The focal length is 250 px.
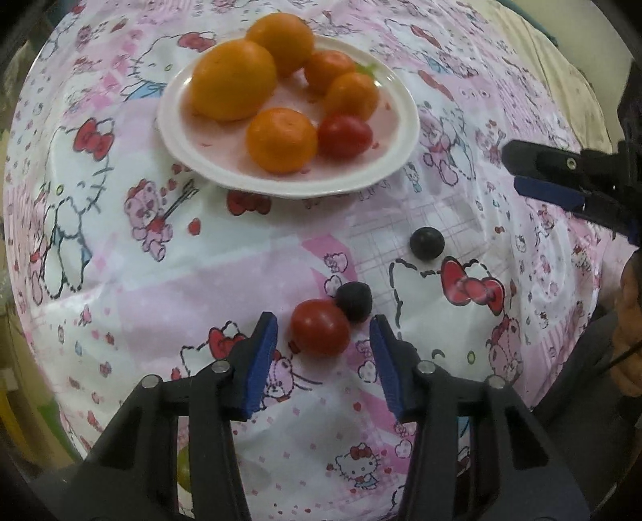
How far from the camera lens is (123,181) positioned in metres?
0.12

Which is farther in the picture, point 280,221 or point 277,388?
point 280,221

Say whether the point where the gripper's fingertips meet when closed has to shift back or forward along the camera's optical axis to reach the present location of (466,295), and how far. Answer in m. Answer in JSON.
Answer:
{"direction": "forward", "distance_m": 0.019}

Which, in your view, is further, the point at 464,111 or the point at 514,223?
the point at 464,111

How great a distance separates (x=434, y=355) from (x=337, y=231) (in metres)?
0.10

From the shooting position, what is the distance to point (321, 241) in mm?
146

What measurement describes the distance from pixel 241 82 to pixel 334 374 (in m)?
0.18

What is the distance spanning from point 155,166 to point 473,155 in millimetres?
276

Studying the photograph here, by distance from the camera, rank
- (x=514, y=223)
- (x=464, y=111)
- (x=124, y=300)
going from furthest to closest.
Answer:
1. (x=464, y=111)
2. (x=514, y=223)
3. (x=124, y=300)

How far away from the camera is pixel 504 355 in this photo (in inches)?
5.39

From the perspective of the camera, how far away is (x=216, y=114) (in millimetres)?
136

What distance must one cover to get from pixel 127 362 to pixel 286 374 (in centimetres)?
9.2

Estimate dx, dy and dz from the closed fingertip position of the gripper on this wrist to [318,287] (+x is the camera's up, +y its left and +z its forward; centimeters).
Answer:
(1.8, 0.2, 1.0)

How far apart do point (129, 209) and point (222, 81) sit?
99 mm

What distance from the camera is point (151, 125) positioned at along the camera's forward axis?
5.15 inches

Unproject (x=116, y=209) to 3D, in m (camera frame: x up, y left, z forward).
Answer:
(0.030, 0.129, 0.113)

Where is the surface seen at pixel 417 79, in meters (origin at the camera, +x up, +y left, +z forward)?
(0.181, -0.096, 0.189)

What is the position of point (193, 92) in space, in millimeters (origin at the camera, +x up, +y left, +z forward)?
(111, 87, 122)

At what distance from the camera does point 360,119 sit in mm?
150

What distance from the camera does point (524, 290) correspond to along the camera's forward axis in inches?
6.70

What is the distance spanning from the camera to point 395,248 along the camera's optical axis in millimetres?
157

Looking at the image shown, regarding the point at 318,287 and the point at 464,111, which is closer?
the point at 318,287

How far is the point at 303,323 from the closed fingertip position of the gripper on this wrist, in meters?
0.02

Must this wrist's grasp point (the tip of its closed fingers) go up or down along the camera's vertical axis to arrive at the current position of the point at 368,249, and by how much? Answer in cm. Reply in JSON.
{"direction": "up", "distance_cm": 4.0}

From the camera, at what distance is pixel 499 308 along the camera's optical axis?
0.14 m

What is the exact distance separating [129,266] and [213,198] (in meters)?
0.07

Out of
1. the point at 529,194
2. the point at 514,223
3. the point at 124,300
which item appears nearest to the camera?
the point at 124,300
